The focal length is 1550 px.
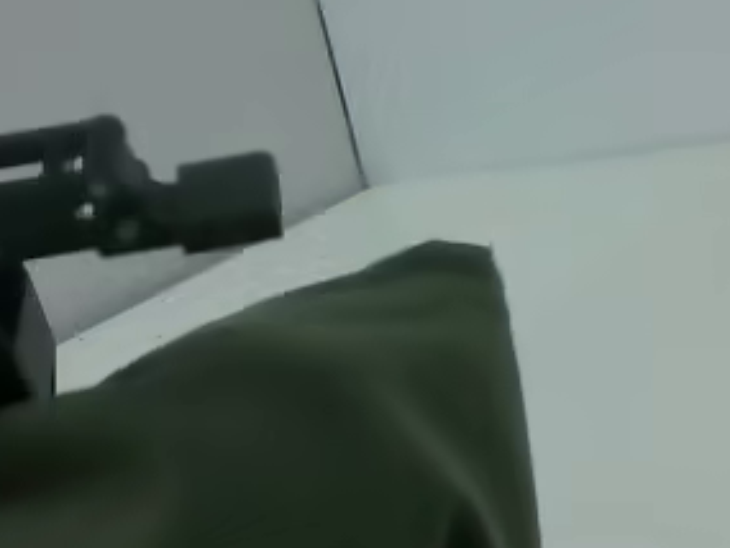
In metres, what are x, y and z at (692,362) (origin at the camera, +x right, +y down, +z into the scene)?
(0.149, 0.040, 0.710)

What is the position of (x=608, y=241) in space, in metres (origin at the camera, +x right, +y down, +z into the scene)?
(0.150, -0.020, 0.960)

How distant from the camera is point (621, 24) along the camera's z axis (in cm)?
114.1

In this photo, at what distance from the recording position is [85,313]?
1129 millimetres

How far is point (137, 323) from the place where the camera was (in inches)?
43.34

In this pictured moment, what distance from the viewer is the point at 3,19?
1.081 metres

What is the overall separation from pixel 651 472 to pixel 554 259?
0.364m

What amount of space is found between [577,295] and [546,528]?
0.986ft

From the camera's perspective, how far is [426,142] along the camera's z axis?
1.289 m

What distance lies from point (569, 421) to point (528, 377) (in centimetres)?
7.7

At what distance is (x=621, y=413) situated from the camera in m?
0.672

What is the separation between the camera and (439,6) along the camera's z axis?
1233 millimetres

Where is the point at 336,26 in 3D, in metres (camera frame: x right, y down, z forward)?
(-0.024, -0.209, 1.305)

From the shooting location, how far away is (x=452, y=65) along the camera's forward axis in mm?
1246

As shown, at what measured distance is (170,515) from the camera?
0.326 m
